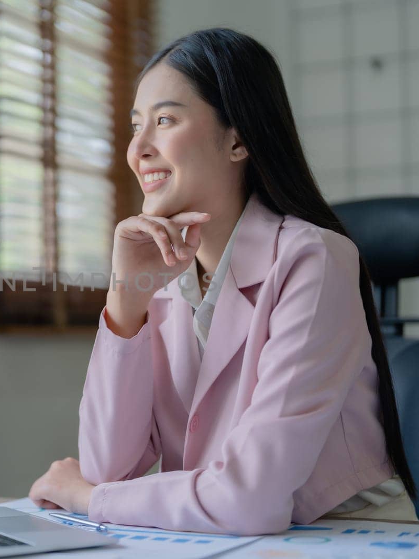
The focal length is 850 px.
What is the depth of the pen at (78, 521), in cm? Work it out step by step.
Edge pixels: (49, 514), (107, 528)
Physical size parallel to the image plane ≈ 7.5 cm
Size in pixels = √((107 − 49)² + (528 − 514)²) = 60 px
Distance from the camera = focal length × physical size ÷ size in pixels = 850 × 7.5 ÷ 60 = 106.2 cm
